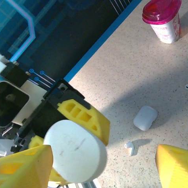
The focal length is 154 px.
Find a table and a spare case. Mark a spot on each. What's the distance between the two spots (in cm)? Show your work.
Table: pixel (163, 51), depth ≈ 45.2 cm
Spare case: pixel (145, 118), depth ≈ 36.8 cm
Difference in the image plane ≈ 20.1 cm
Depth difference = 45.2 − 36.8 = 8.4 cm
Distance = √(difference in the image plane² + depth difference²) = √(20.1² + 8.4²) = 21.8 cm
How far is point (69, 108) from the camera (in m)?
0.164
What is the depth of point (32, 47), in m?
0.601
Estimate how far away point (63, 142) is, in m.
0.130
